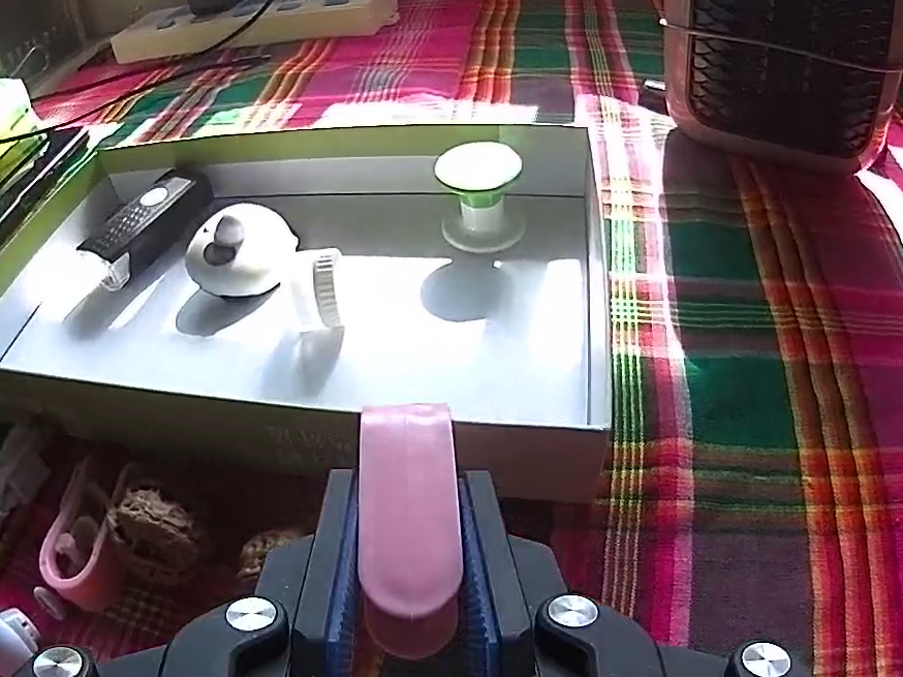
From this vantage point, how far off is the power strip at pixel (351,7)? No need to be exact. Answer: approx. 17 inches
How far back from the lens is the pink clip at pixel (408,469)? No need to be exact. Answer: approx. 4 inches
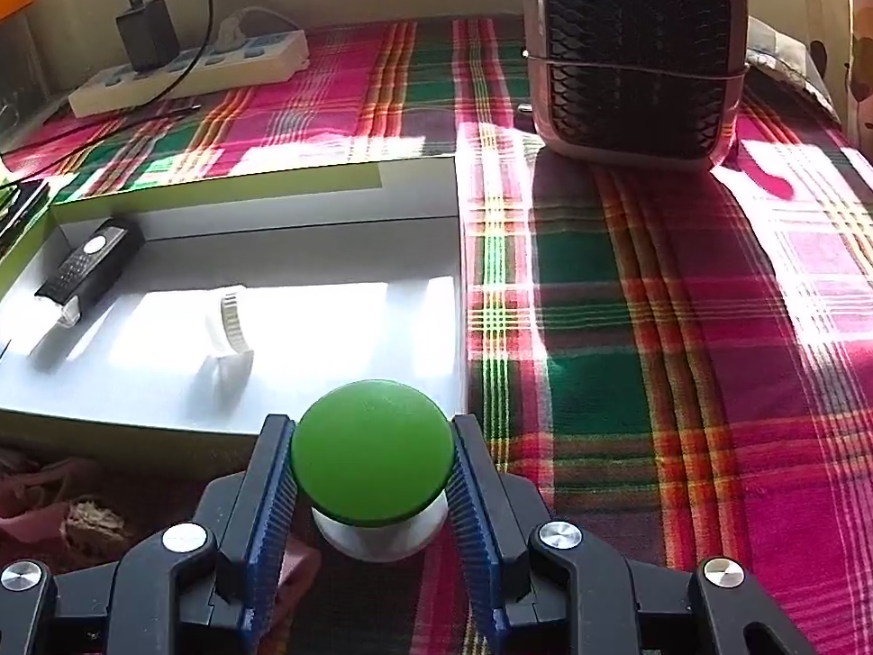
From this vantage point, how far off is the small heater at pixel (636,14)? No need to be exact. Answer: approx. 9 inches
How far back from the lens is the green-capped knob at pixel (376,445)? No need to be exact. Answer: approx. 4 inches
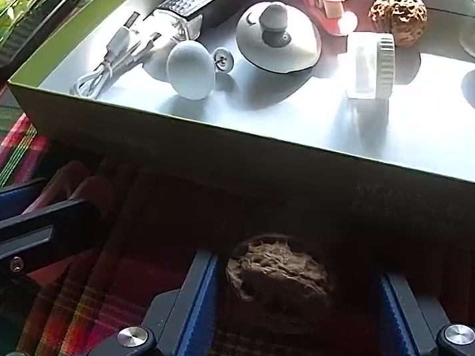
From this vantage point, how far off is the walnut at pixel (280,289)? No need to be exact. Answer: approx. 4 inches
